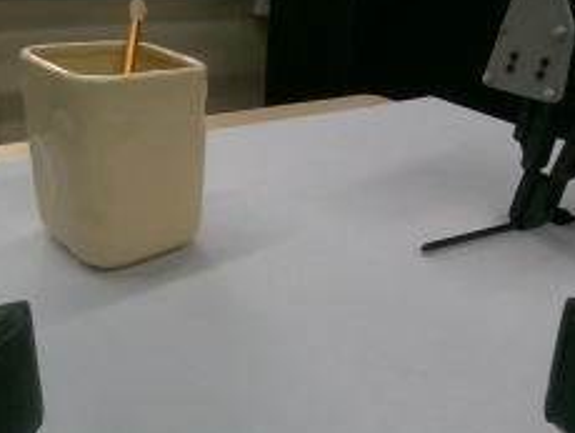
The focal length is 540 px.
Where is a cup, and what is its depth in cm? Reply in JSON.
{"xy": [116, 156], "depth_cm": 27.4}
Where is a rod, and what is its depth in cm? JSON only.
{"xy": [468, 239], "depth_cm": 38.0}
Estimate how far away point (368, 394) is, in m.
0.25
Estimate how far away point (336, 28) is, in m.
1.46
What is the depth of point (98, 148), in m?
0.27
